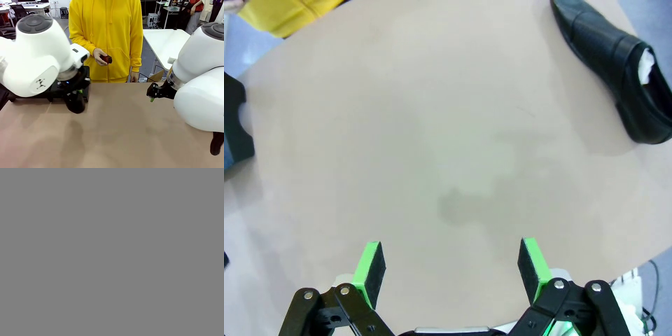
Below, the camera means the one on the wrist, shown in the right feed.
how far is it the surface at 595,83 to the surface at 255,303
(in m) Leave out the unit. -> 0.781
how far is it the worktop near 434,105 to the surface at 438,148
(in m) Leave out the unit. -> 0.061
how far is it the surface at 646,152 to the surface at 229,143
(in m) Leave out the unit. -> 0.685
